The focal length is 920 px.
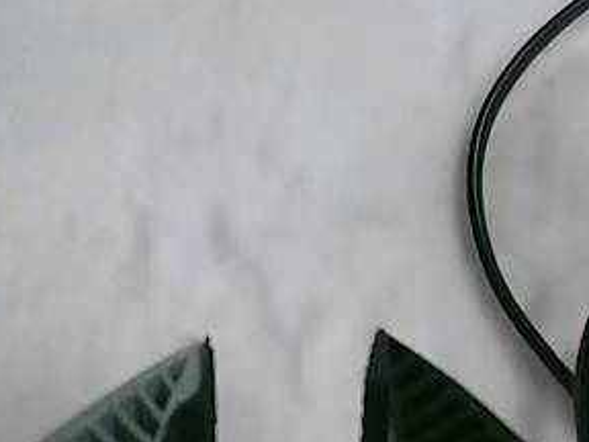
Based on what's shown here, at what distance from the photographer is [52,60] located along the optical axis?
0.910ft

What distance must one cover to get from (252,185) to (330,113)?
0.092 feet

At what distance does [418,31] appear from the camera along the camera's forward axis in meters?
0.24

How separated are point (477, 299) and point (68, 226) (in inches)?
4.28

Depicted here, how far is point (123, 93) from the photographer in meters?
0.26

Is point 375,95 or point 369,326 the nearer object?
point 369,326

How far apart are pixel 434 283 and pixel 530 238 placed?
0.92 inches

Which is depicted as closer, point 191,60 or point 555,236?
point 555,236

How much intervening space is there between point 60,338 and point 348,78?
9.9cm

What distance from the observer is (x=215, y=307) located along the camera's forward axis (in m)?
0.22

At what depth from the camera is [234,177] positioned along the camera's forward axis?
23.7cm

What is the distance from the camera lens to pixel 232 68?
256 mm

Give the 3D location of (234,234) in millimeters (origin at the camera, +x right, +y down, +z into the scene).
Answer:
(-15, 3, 229)

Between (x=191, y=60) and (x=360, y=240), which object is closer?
(x=360, y=240)

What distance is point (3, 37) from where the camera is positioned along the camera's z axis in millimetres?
288

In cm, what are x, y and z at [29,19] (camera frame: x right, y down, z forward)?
(-8.4, -6.4, 28.9)

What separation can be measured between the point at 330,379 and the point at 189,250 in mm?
51

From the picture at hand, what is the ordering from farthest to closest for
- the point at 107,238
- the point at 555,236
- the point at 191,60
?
the point at 191,60 > the point at 107,238 > the point at 555,236

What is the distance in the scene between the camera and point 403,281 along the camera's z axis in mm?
210

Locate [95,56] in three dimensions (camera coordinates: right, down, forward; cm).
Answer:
(-6.0, -4.9, 27.3)

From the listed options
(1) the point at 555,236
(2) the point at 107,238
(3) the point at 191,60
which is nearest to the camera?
(1) the point at 555,236

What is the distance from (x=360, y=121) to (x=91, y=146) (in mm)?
77

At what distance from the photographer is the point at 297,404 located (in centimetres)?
20.2
